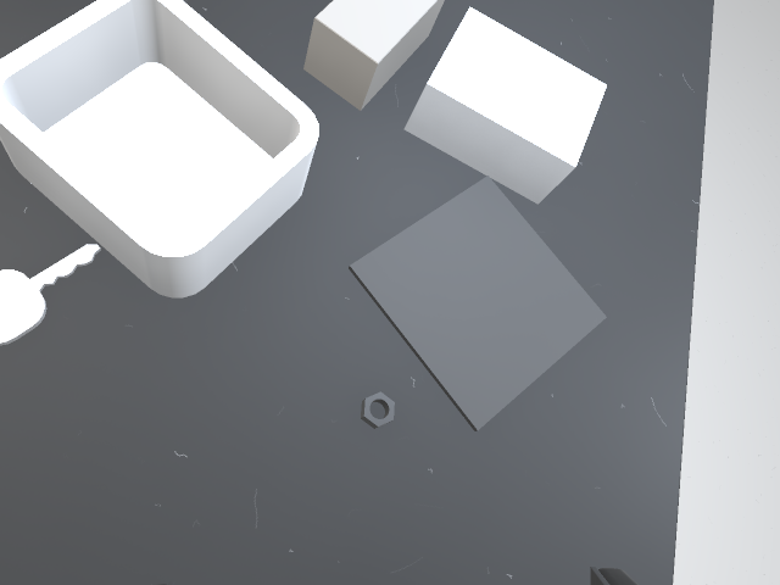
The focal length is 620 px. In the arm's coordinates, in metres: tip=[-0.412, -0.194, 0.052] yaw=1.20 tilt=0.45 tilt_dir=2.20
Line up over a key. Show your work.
Key: pixel (15, 299)
Going straight down, the gripper lands at: (306, 560)
Offset right in the image ≈ -0.116 m
Offset up in the image ≈ 0.100 m
Image right, in the arm's axes = (cos(yaw), sin(yaw)) = (cos(1.20), sin(1.20)) = (0.362, 0.932)
Image up, in the arm's axes = (-sin(yaw), cos(yaw)) = (-0.932, 0.362)
Move = offset right × image right + offset up × image up = -0.116 × (0.362, 0.932) + 0.100 × (-0.932, 0.362) = (-0.135, -0.072) m
Target = tip + move = (-0.412, -0.194) + (-0.135, -0.072) = (-0.547, -0.266) m
Length of the move = √((-0.135)² + (-0.072)²) = 0.153 m
Lined up before moving (within 0.02 m)? 0.153 ≥ 0.02, so no
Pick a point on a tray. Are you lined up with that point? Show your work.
Tray: pixel (152, 137)
Going straight down, the gripper lands at: (306, 560)
Offset right in the image ≈ -0.071 m
Offset up in the image ≈ 0.180 m
Image right, in the arm's axes = (cos(yaw), sin(yaw)) = (cos(1.20), sin(1.20)) = (0.362, 0.932)
Image up, in the arm's axes = (-sin(yaw), cos(yaw)) = (-0.932, 0.362)
Move = offset right × image right + offset up × image up = -0.071 × (0.362, 0.932) + 0.180 × (-0.932, 0.362) = (-0.193, -0.001) m
Target = tip + move = (-0.412, -0.194) + (-0.193, -0.001) = (-0.605, -0.195) m
Length of the move = √((-0.193)² + (-0.001)²) = 0.193 m
Lined up (within 0.02 m)? 0.193 ≥ 0.02, so no
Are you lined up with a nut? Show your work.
Nut: pixel (386, 406)
Going straight down, the gripper lands at: (306, 560)
Offset right in the image ≈ 0.033 m
Offset up in the image ≈ 0.059 m
Image right, in the arm's axes = (cos(yaw), sin(yaw)) = (cos(1.20), sin(1.20)) = (0.362, 0.932)
Image up, in the arm's axes = (-sin(yaw), cos(yaw)) = (-0.932, 0.362)
Move = offset right × image right + offset up × image up = 0.033 × (0.362, 0.932) + 0.059 × (-0.932, 0.362) = (-0.043, 0.052) m
Target = tip + move = (-0.412, -0.194) + (-0.043, 0.052) = (-0.455, -0.142) m
Length of the move = √((-0.043)² + 0.052²) = 0.067 m
Lined up (within 0.02 m)? 0.067 ≥ 0.02, so no
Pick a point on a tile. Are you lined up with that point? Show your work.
Tile: pixel (478, 299)
Going straight down, the gripper lands at: (306, 560)
Offset right in the image ≈ 0.080 m
Offset up in the image ≈ 0.111 m
Image right, in the arm's axes = (cos(yaw), sin(yaw)) = (cos(1.20), sin(1.20)) = (0.362, 0.932)
Image up, in the arm's axes = (-sin(yaw), cos(yaw)) = (-0.932, 0.362)
Move = offset right × image right + offset up × image up = 0.080 × (0.362, 0.932) + 0.111 × (-0.932, 0.362) = (-0.074, 0.115) m
Target = tip + move = (-0.412, -0.194) + (-0.074, 0.115) = (-0.486, -0.079) m
Length of the move = √((-0.074)² + 0.115²) = 0.137 m
Lined up (within 0.02 m)? 0.137 ≥ 0.02, so no
